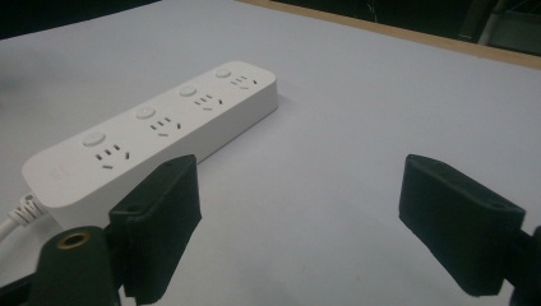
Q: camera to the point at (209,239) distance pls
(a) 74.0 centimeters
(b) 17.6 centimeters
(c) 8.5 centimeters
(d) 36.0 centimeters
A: (b) 17.6 centimeters
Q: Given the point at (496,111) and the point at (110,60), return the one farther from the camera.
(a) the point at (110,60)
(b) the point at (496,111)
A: (a) the point at (110,60)
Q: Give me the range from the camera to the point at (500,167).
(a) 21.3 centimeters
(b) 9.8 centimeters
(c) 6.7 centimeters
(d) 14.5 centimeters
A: (a) 21.3 centimeters
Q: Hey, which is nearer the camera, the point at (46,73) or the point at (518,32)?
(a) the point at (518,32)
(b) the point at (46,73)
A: (b) the point at (46,73)
